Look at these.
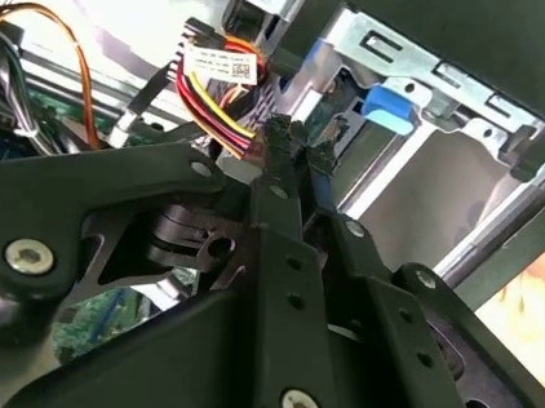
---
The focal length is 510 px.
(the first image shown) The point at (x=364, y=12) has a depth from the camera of 13.3 cm.
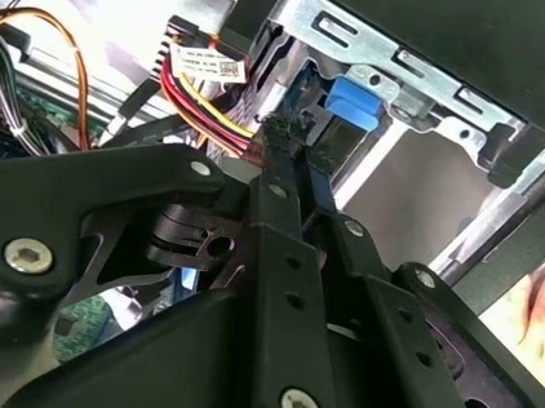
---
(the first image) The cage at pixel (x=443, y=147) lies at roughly 25.5 cm from the camera.
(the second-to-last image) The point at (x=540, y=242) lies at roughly 19.1 cm from the camera.
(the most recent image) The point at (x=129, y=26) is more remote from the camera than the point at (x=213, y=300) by 20.7 cm.
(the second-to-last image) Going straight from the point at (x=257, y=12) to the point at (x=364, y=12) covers 13.4 cm.
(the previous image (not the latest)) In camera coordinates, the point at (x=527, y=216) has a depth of 18.6 cm.
